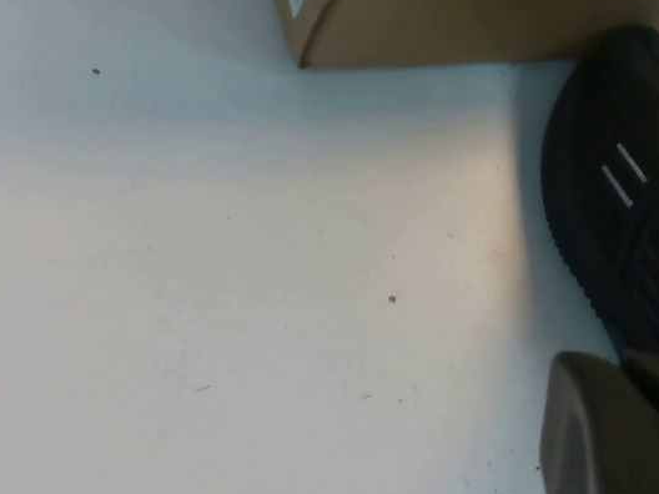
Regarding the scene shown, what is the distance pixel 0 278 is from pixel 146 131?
0.092 metres

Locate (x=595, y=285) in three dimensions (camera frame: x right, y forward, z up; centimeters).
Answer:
(13.1, 37.5, -1.9)

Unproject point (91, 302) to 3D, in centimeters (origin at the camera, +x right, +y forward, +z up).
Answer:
(-9.7, 30.9, -2.3)

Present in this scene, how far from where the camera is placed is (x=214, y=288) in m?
0.328

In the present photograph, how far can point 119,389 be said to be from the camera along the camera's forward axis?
0.981 ft

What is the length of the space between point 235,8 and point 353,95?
0.074 m

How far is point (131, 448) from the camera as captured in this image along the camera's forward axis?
0.292 m

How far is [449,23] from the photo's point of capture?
0.367m

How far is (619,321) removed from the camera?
1.209 ft

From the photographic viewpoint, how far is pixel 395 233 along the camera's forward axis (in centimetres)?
36.8

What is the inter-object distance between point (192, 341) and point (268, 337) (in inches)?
1.30

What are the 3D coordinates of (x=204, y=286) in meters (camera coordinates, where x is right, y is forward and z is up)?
(-0.054, 0.327, -0.017)

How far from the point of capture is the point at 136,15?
36.7cm

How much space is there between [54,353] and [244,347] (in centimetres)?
7.6

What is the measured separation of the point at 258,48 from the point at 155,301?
14.4 cm

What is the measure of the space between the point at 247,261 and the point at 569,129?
7.04 inches

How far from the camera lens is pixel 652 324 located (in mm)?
352

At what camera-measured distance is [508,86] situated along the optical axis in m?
0.425
